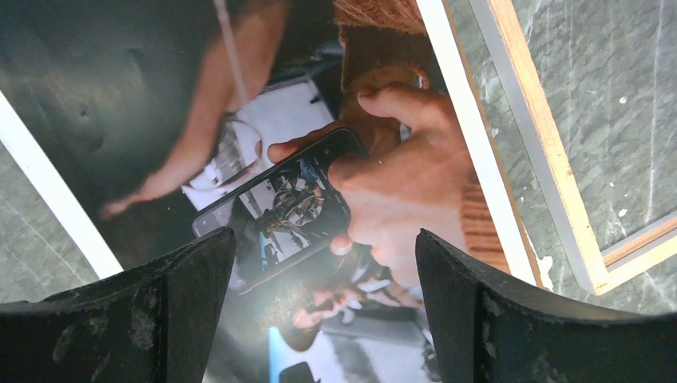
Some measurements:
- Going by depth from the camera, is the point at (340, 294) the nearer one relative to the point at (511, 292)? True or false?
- false
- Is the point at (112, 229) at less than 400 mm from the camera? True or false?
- true
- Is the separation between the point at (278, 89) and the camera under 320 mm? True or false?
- true
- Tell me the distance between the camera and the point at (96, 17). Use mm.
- 217 mm
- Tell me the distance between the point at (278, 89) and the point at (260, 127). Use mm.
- 28 mm
